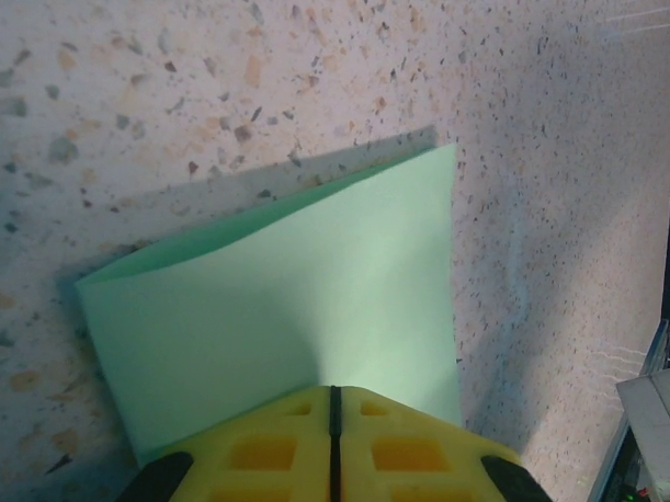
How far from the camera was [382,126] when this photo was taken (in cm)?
10.4

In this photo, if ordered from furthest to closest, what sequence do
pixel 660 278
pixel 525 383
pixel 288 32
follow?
pixel 660 278
pixel 525 383
pixel 288 32

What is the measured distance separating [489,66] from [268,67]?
0.092 metres

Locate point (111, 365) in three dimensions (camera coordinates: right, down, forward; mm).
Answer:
(-33, 17, 63)

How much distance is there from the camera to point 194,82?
0.069m

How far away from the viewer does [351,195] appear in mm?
96

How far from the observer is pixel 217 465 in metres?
0.060

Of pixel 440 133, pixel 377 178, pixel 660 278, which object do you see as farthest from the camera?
pixel 660 278

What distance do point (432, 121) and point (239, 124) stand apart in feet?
0.209

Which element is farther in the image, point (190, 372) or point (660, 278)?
point (660, 278)

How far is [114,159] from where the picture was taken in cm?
6.1

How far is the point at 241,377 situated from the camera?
0.079 meters

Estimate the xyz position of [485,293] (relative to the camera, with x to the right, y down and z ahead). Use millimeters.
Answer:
(54, 15, 155)

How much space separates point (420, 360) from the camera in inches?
4.99

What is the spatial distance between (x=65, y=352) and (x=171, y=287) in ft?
0.055

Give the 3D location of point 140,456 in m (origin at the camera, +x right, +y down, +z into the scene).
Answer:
(-0.031, 0.033, 0.067)

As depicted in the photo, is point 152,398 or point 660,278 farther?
point 660,278

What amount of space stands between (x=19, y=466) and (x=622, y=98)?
1.105ft

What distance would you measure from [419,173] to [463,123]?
0.030 meters

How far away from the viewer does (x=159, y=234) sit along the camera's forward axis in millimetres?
67

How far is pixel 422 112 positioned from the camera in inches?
4.55

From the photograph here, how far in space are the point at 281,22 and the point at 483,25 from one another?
0.275 ft

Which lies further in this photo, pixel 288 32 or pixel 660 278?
pixel 660 278
